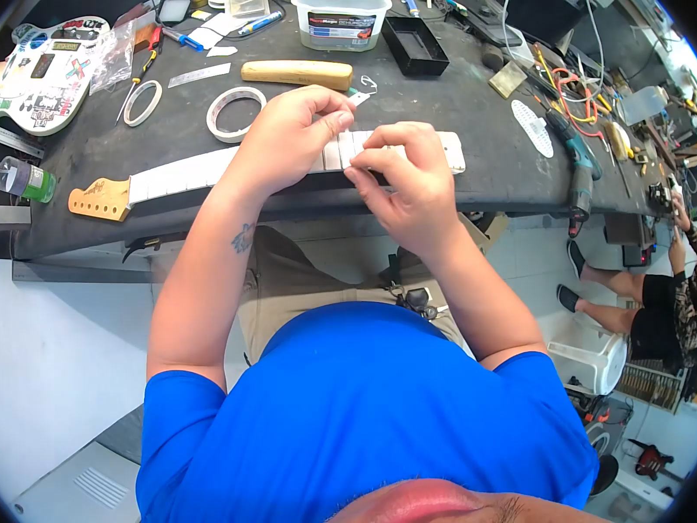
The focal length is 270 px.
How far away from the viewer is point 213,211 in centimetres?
21.4

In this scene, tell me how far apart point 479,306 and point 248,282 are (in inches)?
17.69

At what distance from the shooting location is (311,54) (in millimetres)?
337

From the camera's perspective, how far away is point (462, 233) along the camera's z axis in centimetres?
28.6

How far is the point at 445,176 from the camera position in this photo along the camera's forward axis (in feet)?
0.739

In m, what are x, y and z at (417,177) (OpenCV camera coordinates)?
(0.059, -0.070, 0.213)

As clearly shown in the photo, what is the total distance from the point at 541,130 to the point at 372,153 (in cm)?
42.7

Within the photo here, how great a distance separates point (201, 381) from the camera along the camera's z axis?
9.62 inches

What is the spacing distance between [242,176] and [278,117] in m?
0.059

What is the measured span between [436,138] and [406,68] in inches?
9.00

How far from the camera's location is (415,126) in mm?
213

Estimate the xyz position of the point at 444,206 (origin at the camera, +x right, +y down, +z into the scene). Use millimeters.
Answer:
(89, -50, 233)

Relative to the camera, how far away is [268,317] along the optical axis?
0.527 metres

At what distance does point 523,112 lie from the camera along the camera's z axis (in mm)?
373

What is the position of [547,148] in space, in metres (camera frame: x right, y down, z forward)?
(0.388, -0.216, 0.376)

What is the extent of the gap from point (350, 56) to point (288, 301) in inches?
18.41

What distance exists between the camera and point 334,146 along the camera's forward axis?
31.1 cm
